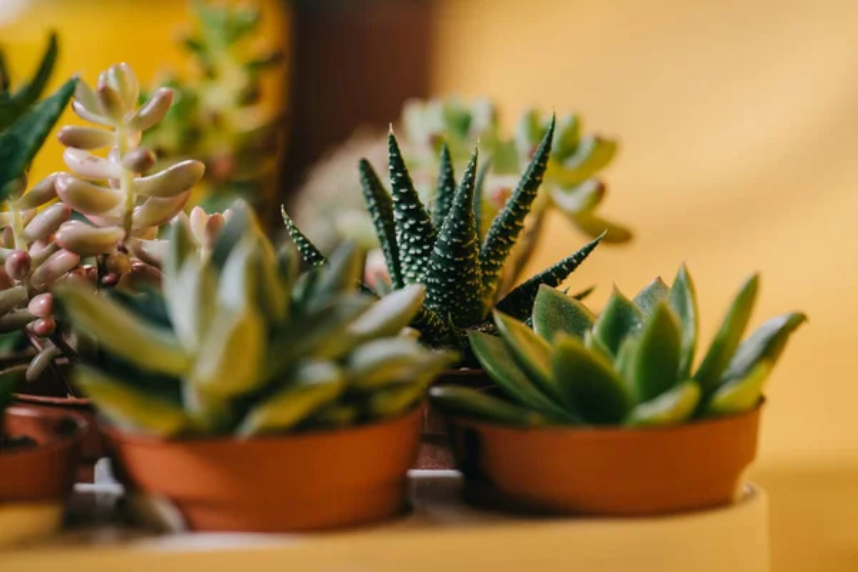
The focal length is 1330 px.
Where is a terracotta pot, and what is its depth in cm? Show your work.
Location: (276, 475)
Edges: (122, 478), (405, 475)
Span in the image = √((405 - 122)² + (478 - 475)²) = 283 px
True span ≈ 5.7 cm
Distance = focal length × true span / span in the image = 1330 × 5.7 / 283 = 26.8 cm
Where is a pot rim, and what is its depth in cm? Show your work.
Location: (262, 438)
Edges: (110, 438), (419, 412)
Span in the image = √((419 - 110)² + (438 - 412)²) = 310 px
True span ≈ 6.3 cm
Distance = focal length × true span / span in the image = 1330 × 6.3 / 310 = 27.0 cm
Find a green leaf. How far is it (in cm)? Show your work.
Location: (514, 218)
Edges: (484, 296), (554, 117)
Span in the image = √((554 - 484)² + (296 - 117)²) = 192 px
True span ≈ 5.1 cm
Distance = focal length × true span / span in the image = 1330 × 5.1 / 192 = 35.3 cm
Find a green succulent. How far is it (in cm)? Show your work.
Location: (249, 342)
Edges: (77, 333), (452, 356)
Span in the image = √((452 - 77)² + (356 - 333)²) = 376 px
True span ≈ 7.5 cm
Distance = focal length × true span / span in the image = 1330 × 7.5 / 376 = 26.5 cm
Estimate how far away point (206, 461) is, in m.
0.263
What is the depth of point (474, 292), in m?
0.347
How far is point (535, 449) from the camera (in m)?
0.279
